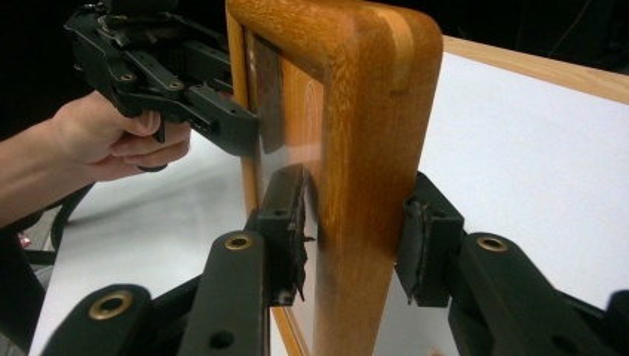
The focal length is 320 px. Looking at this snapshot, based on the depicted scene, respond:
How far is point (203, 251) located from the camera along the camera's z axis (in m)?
0.262

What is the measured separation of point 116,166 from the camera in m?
0.263

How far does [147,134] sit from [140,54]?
0.051 metres

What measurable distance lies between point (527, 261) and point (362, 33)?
5.4 cm

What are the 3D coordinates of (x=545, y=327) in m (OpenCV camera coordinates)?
(0.034, 0.022, 0.047)

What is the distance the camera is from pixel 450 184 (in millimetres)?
252

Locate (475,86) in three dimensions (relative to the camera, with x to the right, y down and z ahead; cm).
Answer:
(17.8, -10.0, 35.3)

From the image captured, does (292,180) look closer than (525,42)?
Yes

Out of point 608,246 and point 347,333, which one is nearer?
point 347,333

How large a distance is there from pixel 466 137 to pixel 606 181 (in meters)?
0.102

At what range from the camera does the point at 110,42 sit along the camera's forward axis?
18.4 centimetres

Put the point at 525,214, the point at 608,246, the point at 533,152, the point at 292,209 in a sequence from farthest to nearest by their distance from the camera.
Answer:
1. the point at 533,152
2. the point at 525,214
3. the point at 608,246
4. the point at 292,209

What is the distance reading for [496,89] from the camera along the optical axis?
340 millimetres

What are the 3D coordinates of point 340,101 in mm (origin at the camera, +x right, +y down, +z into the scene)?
(6, -16, 67)

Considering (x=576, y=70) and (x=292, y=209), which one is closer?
(x=292, y=209)

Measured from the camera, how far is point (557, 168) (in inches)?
9.40

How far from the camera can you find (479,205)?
0.230m

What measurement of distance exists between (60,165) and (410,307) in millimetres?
282

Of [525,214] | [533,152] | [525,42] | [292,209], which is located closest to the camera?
[292,209]

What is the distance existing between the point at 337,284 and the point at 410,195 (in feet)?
0.101

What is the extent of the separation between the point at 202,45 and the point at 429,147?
205 mm

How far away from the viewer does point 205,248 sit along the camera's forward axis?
0.867 feet

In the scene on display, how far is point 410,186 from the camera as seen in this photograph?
8.1cm
